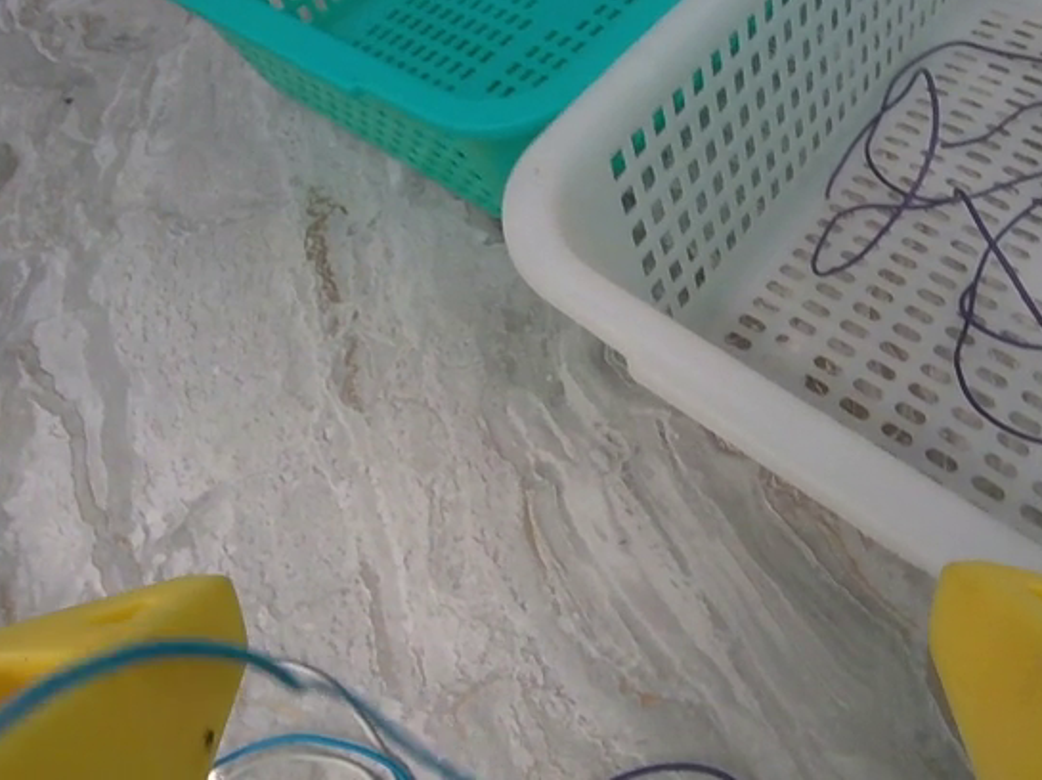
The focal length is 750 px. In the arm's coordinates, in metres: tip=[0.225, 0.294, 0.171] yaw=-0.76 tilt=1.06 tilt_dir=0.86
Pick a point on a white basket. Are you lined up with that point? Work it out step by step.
White basket: at (729, 151)
Going straight down, the gripper lands at: (642, 740)
Gap right in the picture: about 0.045 m
Gap up in the picture: about 0.174 m
Picture right, in the arm's axes = (cos(yaw), sin(yaw)) = (cos(-0.76), sin(-0.76)) = (0.725, -0.689)
Picture up, in the arm's axes = (-sin(yaw), cos(yaw)) = (0.689, 0.725)
Move = gap right * picture right + gap up * picture up = 0.045 * (0.725, -0.689) + 0.174 * (0.689, 0.725) = (0.153, 0.095) m
New position = tip + move = (0.225, 0.294) + (0.153, 0.095) = (0.378, 0.389) m
Length of the move = sqrt(0.153^2 + 0.095^2) = 0.180 m
Lined up (within 0.02 m)? 0.180 >= 0.02, so no
